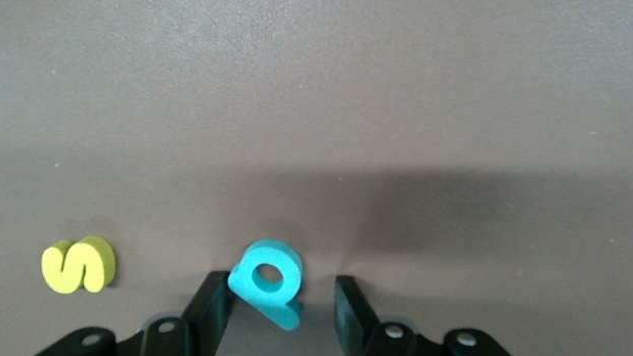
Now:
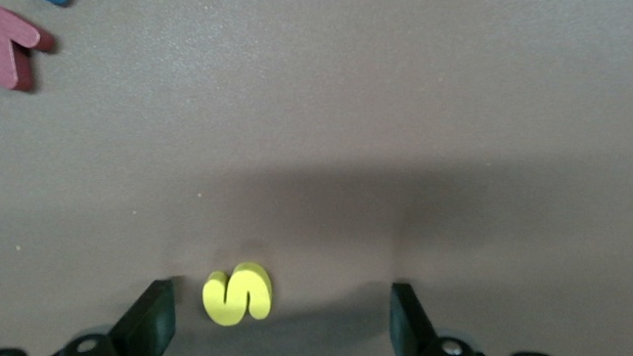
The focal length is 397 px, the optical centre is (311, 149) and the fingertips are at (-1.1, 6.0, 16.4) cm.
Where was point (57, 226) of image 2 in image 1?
out of view
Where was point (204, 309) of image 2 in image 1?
[42, 274]
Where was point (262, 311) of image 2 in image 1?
[95, 285]
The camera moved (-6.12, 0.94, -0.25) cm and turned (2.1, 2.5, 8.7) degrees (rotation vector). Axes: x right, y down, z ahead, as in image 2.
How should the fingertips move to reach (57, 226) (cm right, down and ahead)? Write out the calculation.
Match in image 1: out of view, so can't triangulate
Estimated depth ≈ 15.2 cm
Right of the camera = (x − centre x) × depth / focal length = (57 − 311) × 15.2 / 397 = -9.7 cm
Down from the camera = (y − centre y) × depth / focal length = (226 − 149) × 15.2 / 397 = 2.9 cm
From the fingertips = (right, down, depth) − fingertips = (-9.7, 2.9, 15.2) − (-1.1, 6.0, 16.4) = (-8.6, -3.1, -1.2) cm
Between the fingers? no
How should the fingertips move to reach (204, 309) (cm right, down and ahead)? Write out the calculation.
Match in image 1: (42, 274)
Lens distortion: small
With the camera's turn undone = (42, 274) rotated by (-2.1, -2.5, -8.7) degrees = (36, 337)
Disparity in x = 36 − 204 = -168 px
Pixels from centre = 36 − 311 = -275 px
Depth = (focal length × move right − pixels from centre × move ahead) / disparity = (397 × (-6.12) − (-275) × (-0.25)) / (-168) = (-2429.64 − 68.75) / (-168) = -2498.39 / (-168) = 14.9 cm
Right of the camera = (x − centre x) × depth / focal length = (204 − 311) × 14.9 / 397 = -4.0 cm
Down from the camera = (y − centre y) × depth / focal length = (309 − 149) × 14.9 / 397 = 6.0 cm
From the fingertips = (right, down, depth) − fingertips = (-4.0, 6.0, 14.9) − (-1.1, 6.0, 16.4) = (-2.9, 0.0, -1.5) cm
Between the fingers? maybe
